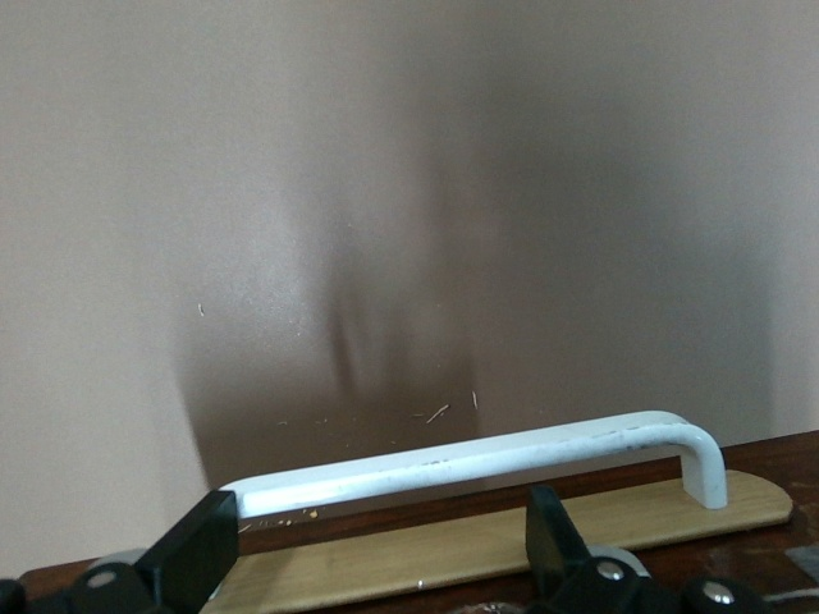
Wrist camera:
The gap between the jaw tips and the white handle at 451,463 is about 0.029 metres.
